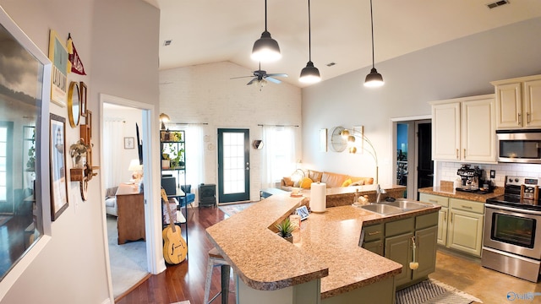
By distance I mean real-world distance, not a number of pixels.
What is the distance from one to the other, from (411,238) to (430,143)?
12.0 feet

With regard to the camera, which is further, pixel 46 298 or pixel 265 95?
pixel 265 95

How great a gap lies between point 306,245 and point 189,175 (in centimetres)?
548

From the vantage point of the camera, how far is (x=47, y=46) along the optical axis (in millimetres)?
1403

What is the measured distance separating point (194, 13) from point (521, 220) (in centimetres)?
488

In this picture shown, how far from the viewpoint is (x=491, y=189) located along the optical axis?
12.7ft

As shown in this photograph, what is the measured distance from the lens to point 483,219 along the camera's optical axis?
3461mm

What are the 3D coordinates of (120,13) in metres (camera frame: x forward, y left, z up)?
(2.74, 1.52, 1.41)

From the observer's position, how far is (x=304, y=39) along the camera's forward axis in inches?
204

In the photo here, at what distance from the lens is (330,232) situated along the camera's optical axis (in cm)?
214

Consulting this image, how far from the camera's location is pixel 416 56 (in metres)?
4.87

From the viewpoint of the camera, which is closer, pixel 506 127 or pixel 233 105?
pixel 506 127

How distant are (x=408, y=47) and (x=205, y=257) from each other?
15.9 feet

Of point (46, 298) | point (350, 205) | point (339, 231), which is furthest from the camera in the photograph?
point (350, 205)

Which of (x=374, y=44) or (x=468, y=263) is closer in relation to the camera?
(x=468, y=263)

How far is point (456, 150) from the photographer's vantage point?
13.1 feet

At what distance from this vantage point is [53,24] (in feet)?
4.98

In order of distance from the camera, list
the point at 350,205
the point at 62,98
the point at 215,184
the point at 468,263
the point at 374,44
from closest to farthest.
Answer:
the point at 62,98 → the point at 350,205 → the point at 468,263 → the point at 374,44 → the point at 215,184

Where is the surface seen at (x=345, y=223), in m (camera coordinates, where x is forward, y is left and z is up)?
(2.38, -0.66, -0.63)

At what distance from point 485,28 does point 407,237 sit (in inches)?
132

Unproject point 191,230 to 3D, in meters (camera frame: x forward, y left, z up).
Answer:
(5.13, 1.50, -1.49)

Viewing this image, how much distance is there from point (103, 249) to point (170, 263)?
1.17 metres

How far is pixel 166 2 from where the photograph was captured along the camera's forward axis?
3240mm
